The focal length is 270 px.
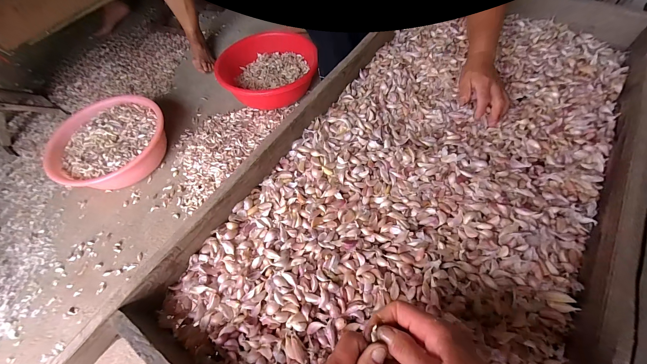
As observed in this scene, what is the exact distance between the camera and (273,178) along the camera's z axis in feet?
1.59

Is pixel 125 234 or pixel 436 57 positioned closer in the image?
pixel 436 57

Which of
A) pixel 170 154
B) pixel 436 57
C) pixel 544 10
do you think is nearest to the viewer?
pixel 436 57

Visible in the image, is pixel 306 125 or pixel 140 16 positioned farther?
pixel 140 16

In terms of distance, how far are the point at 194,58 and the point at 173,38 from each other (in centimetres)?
35.9

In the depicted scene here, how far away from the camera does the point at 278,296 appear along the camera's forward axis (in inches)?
14.74

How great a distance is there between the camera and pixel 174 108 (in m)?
1.16

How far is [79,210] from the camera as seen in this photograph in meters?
0.89

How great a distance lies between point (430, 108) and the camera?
556 mm

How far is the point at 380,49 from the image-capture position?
0.65 m

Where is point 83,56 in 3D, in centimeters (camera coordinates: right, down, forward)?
(-114.4, -59.6, 130.4)

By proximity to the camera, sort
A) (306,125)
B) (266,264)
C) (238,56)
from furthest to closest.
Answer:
(238,56)
(306,125)
(266,264)

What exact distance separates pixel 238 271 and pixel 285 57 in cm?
97.2

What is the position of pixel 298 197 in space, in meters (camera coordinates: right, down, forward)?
(-0.042, 0.027, 0.459)

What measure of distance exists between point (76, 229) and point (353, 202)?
2.977 ft

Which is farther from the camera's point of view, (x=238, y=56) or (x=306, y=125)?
(x=238, y=56)

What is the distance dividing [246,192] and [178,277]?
16.5cm

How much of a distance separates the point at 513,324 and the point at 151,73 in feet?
4.89

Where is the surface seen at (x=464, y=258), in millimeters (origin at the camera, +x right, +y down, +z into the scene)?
(197, 107, 383)

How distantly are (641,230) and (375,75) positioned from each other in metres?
0.81

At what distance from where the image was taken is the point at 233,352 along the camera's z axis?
14.16 inches

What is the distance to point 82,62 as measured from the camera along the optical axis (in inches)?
50.38

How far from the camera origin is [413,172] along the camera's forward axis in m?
0.48
